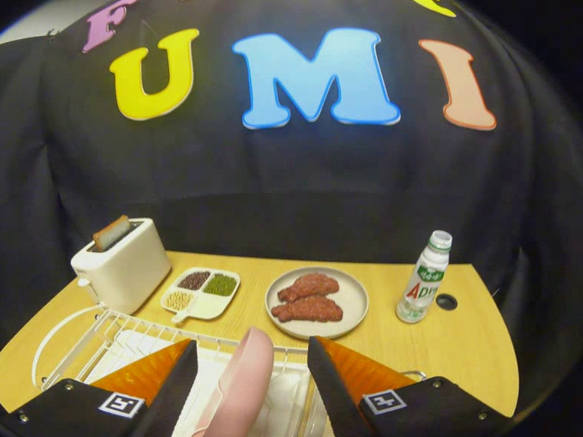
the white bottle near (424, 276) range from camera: 0.344 m
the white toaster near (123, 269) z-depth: 0.413 m
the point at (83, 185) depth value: 0.640 m
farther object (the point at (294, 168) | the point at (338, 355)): the point at (294, 168)
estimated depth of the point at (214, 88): 0.493 m
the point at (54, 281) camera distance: 0.612 m
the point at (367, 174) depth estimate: 0.544 m
